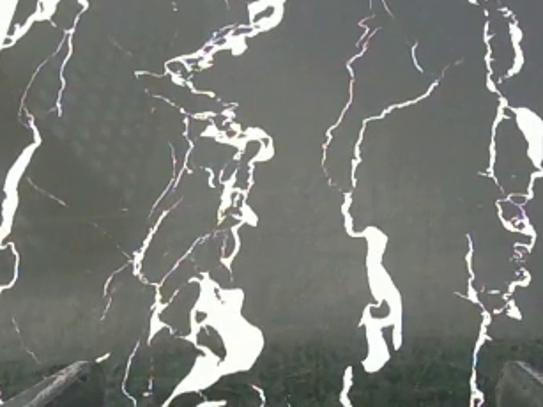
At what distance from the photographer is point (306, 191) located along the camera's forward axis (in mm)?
254

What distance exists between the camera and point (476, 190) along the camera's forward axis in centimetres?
24.1

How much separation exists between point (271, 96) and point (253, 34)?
0.036m

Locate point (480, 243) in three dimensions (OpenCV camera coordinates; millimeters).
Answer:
(70, 13, 229)

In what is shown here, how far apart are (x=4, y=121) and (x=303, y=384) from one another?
17.6 centimetres

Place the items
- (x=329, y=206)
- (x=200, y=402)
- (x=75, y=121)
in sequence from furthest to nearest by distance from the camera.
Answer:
(x=75, y=121)
(x=329, y=206)
(x=200, y=402)

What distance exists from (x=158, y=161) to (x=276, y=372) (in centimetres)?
10.0

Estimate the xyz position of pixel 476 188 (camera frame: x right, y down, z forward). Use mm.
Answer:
(72, -5, 241)

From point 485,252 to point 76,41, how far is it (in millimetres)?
202

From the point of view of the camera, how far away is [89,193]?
0.272 metres

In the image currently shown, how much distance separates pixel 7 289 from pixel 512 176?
0.185 metres

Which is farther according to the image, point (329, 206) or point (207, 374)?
point (329, 206)

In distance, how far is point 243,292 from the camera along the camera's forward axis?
23.6 cm

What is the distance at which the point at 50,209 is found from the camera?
0.892 ft

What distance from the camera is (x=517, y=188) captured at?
238 mm

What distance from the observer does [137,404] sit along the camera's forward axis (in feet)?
0.725

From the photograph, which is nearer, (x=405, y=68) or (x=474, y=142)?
(x=474, y=142)

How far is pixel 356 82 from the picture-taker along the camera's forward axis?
0.277m

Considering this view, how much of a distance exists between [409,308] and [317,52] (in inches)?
4.72

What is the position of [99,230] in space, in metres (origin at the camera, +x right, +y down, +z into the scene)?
(-0.064, 0.011, 0.262)

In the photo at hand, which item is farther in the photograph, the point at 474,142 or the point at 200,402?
the point at 474,142

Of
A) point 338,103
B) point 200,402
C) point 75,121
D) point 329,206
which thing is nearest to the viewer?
point 200,402

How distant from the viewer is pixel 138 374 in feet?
0.744
